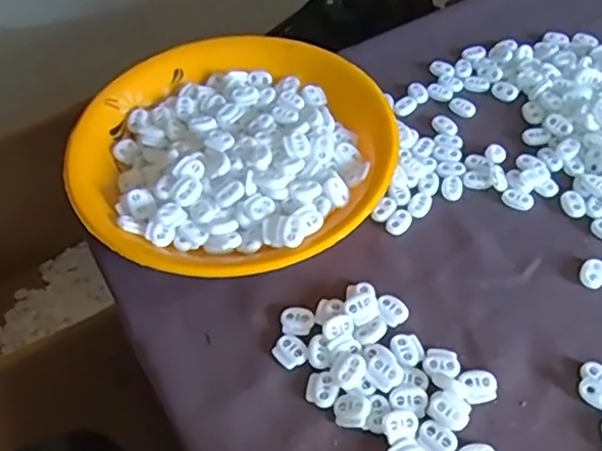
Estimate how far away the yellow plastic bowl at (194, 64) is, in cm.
46.7
